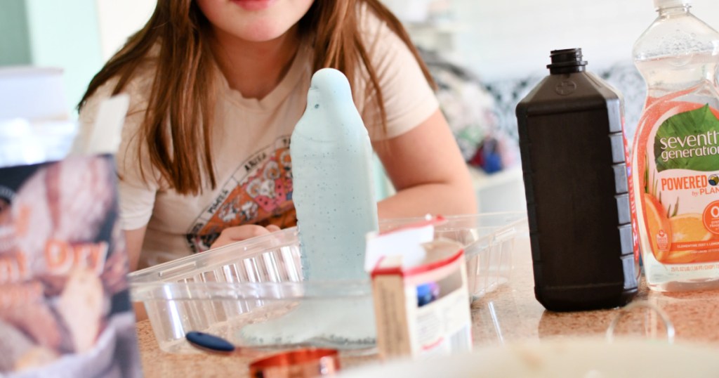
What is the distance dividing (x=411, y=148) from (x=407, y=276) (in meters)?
0.97

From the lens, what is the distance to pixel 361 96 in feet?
4.52

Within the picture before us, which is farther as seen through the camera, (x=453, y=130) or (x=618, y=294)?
(x=453, y=130)

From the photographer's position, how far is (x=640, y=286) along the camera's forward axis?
0.74m

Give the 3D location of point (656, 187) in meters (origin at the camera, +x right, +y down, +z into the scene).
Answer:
(0.28, 0.00, 0.73)

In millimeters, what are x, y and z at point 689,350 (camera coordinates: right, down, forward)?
(181, 89, 421)

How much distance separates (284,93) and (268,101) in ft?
0.11

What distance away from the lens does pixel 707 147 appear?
2.33 ft

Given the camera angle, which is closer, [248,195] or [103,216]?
[103,216]

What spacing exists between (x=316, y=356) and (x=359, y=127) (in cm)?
25

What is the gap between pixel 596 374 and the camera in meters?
0.43

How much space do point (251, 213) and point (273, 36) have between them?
33cm

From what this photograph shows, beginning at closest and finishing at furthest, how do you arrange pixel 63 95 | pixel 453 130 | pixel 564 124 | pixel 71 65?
pixel 63 95, pixel 564 124, pixel 71 65, pixel 453 130

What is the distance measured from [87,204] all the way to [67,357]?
10 centimetres

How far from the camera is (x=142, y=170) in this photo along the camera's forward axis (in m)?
1.25

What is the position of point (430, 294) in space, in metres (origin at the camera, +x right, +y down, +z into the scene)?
(0.05, 0.07, 0.50)

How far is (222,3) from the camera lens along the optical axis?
1.14 metres

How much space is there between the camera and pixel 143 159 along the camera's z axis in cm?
126

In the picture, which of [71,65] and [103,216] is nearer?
[103,216]

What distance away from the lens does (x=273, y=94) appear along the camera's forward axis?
1.38 meters

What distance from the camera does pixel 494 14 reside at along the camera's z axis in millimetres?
4035

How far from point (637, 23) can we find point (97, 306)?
3.61 metres

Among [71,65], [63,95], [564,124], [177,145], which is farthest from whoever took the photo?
[71,65]
